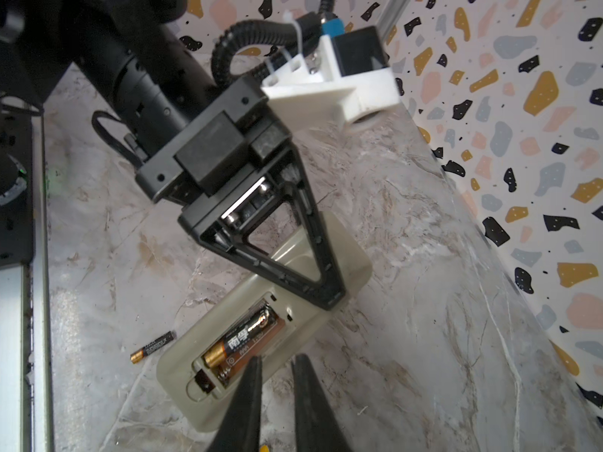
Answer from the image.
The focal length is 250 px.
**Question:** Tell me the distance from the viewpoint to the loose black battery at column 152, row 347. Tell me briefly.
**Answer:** 0.262 meters from the camera.

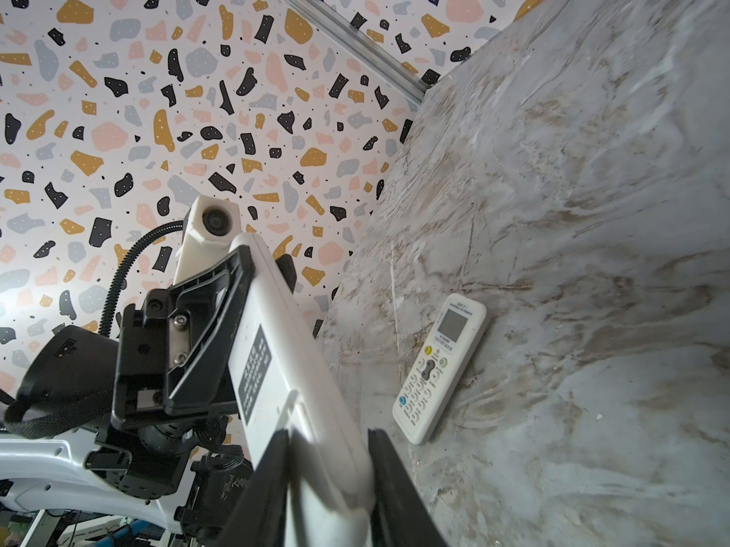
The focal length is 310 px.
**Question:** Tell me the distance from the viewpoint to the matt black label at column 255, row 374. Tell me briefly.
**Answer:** 0.117 meters from the camera.

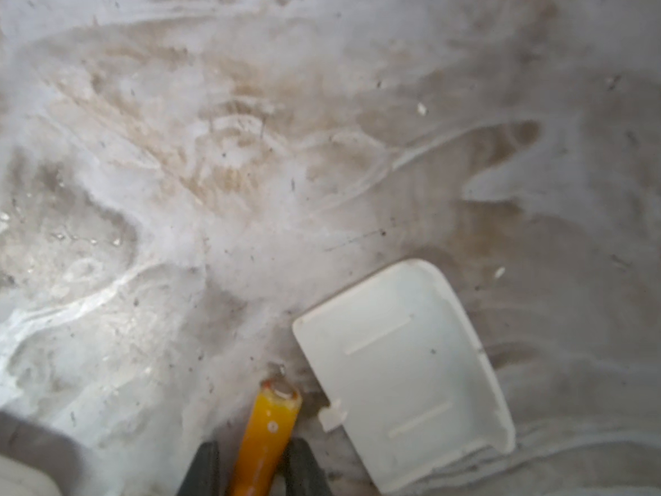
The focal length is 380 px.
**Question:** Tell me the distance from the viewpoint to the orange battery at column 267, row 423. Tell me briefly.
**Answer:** 0.085 meters from the camera.

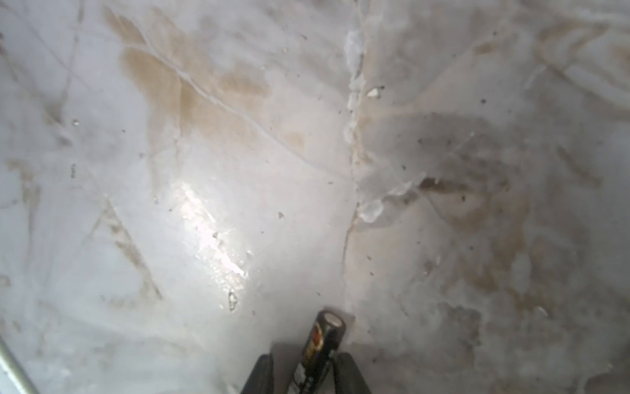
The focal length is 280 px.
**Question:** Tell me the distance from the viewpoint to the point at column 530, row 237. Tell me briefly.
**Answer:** 0.096 meters from the camera.

